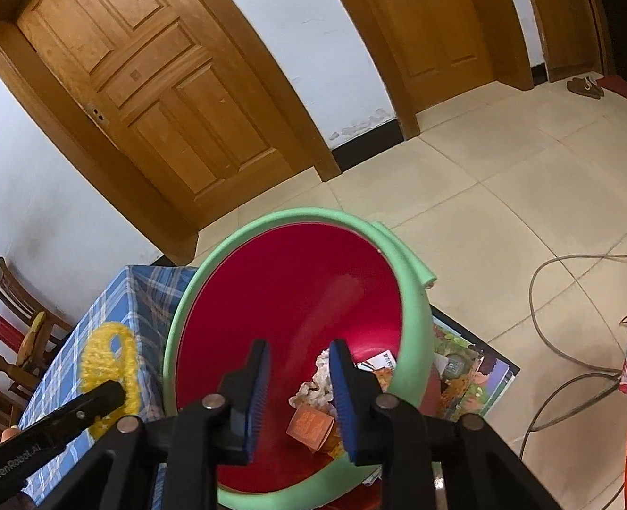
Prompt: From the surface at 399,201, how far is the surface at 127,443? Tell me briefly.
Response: Roughly 1.068 m.

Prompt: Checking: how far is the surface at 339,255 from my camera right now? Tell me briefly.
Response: It's roughly 0.271 m from the lens.

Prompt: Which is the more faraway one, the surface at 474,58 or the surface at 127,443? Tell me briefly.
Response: The surface at 474,58 lies farther out.

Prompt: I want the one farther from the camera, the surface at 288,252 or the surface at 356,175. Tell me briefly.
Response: That's the surface at 356,175.

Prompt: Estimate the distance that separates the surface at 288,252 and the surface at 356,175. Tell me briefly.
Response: Straight line: 1.048 m.

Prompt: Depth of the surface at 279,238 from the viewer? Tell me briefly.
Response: It's roughly 0.276 m from the lens.

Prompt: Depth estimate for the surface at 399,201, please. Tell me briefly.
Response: About 1.025 m.

